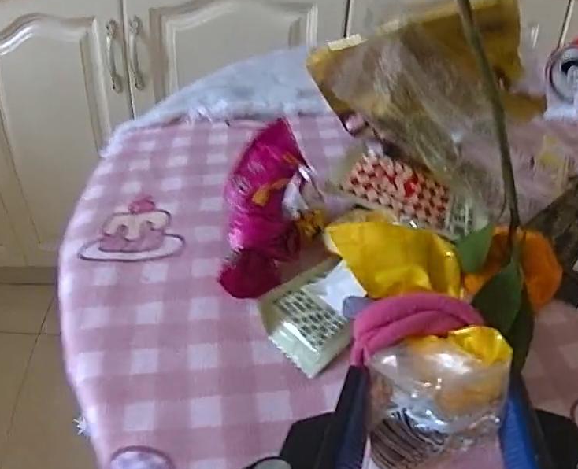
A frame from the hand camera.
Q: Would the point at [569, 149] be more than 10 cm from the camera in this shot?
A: Yes.
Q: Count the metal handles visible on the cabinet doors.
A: two
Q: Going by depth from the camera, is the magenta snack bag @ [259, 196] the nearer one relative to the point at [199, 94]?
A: Yes.
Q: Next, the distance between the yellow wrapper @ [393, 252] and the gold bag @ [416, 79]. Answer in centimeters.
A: 12.1 cm.
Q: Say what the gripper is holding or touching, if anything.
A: a clear and yellow wrapped package
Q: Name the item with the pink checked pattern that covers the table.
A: a tablecloth
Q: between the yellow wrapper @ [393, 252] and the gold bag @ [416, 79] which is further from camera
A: The gold bag.
